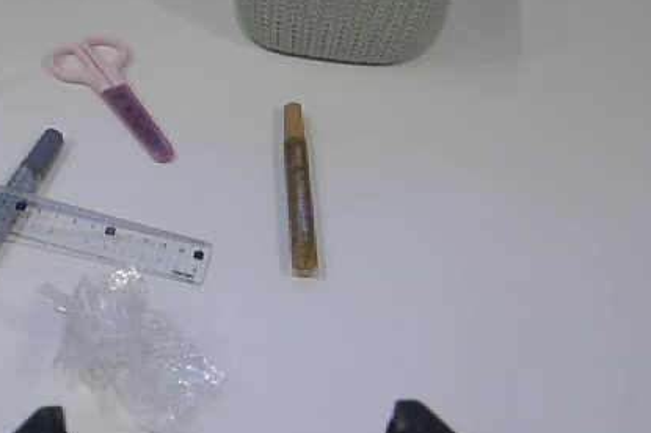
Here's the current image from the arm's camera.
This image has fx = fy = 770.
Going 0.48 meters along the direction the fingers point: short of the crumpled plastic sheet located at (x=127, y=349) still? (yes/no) No
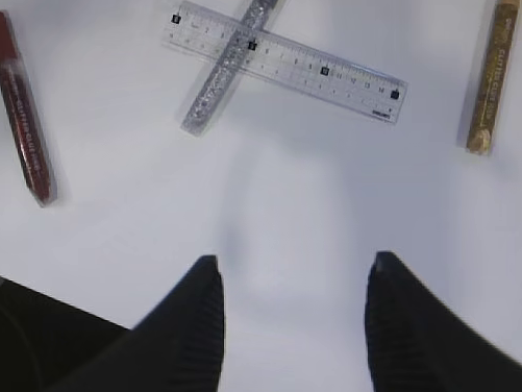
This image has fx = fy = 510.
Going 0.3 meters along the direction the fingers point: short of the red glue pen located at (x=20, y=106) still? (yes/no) No
